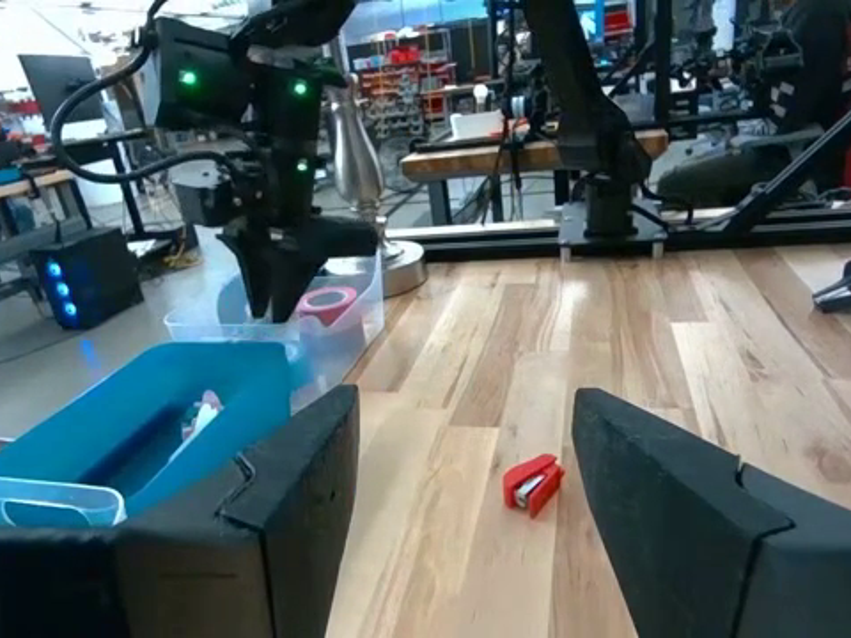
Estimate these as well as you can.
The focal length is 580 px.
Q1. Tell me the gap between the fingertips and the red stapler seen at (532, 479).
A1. 259 millimeters

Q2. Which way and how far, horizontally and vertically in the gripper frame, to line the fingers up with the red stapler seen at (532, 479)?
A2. right: 59 millimeters, then down: 153 millimeters

